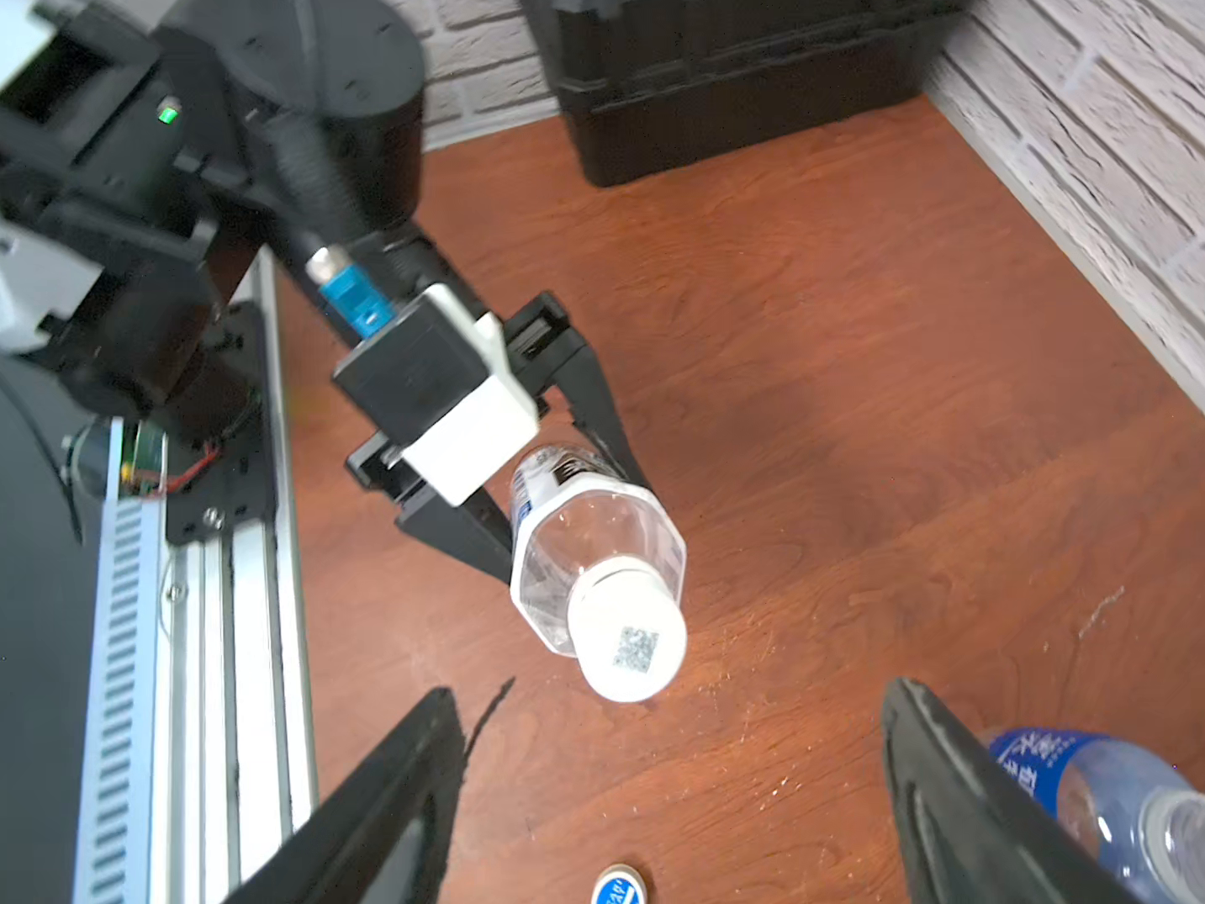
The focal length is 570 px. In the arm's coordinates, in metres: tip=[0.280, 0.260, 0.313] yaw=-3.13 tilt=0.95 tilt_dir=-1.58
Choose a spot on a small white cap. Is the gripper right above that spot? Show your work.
Small white cap: at (631, 644)
Going straight down, the gripper lands at: (661, 719)
Error right in the image ≈ -0.012 m
Error up in the image ≈ 0.016 m
Image right, in the arm's axes = (cos(yaw), sin(yaw)) = (cos(-3.13), sin(-3.13)) = (-1.000, -0.012)
Image up, in the arm's axes = (-sin(yaw), cos(yaw)) = (0.012, -1.000)
Move = error right · image right + error up · image up = -0.012 · (-1.000, -0.012) + 0.016 · (0.012, -1.000) = (0.012, -0.016) m
Target = tip + move = (0.280, 0.260) + (0.012, -0.016) = (0.292, 0.244) m
Length of the move = √(0.012² + (-0.016)²) = 0.02000 m
Lined up (within 0.02 m)? 0.02000 ≥ 0.02, so no
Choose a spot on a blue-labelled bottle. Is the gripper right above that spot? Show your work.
Blue-labelled bottle: at (1123, 800)
Going straight down, the gripper lands at: (661, 719)
Error right in the image ≈ 0.165 m
Error up in the image ≈ -0.021 m
Image right, in the arm's axes = (cos(yaw), sin(yaw)) = (cos(-3.13), sin(-3.13)) = (-1.000, -0.012)
Image up, in the arm's axes = (-sin(yaw), cos(yaw)) = (0.012, -1.000)
Move = error right · image right + error up · image up = 0.165 · (-1.000, -0.012) + (-0.021) · (0.012, -1.000) = (-0.165, 0.019) m
Target = tip + move = (0.280, 0.260) + (-0.165, 0.019) = (0.115, 0.279) m
Length of the move = √((-0.165)² + 0.019²) = 0.166 m
Lined up (within 0.02 m)? 0.166 ≥ 0.02, so no
